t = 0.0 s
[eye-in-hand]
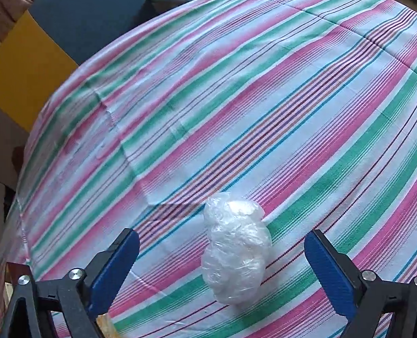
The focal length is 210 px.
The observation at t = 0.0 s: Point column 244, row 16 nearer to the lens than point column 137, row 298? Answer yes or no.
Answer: no
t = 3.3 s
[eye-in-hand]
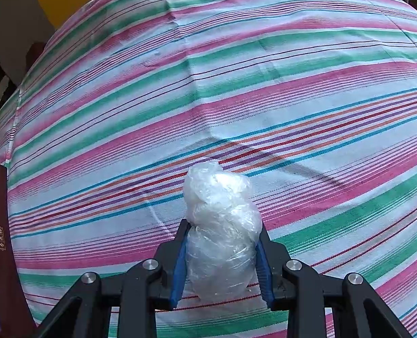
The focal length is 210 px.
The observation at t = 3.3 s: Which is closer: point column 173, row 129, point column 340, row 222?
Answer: point column 340, row 222
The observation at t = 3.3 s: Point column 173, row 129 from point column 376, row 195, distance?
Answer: 16.6 cm
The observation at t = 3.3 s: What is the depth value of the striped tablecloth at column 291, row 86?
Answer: 15.8 cm
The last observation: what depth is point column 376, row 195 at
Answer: 11.2 cm
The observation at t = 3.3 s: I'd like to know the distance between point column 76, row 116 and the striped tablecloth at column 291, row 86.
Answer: 23.2 cm
